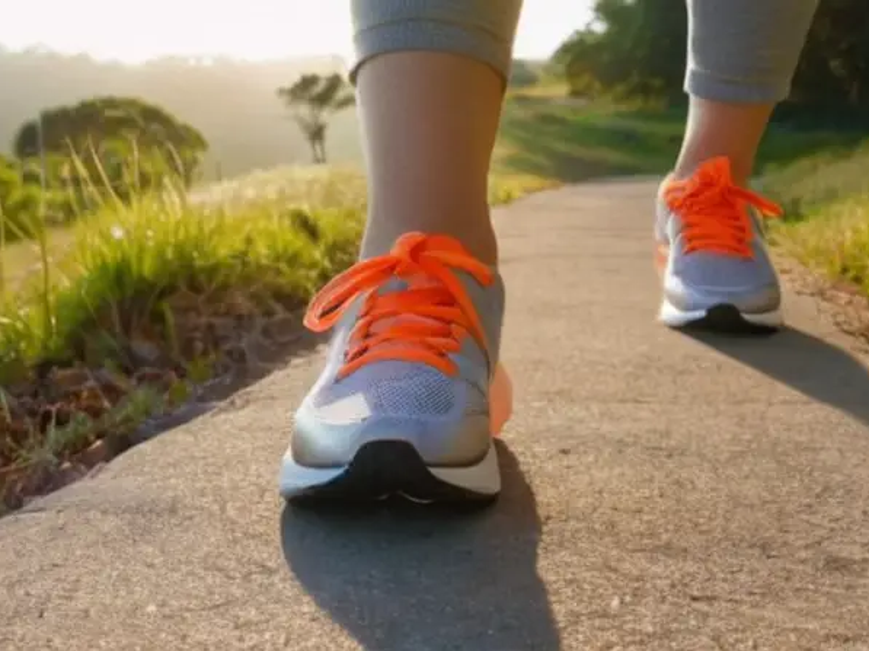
1. Figure out the length of the legging cuff @ x=433, y=42.
8.1 centimetres.
2. How far is the shoe sole @ x=405, y=468 from me, looking through this camera?
85.3 centimetres.
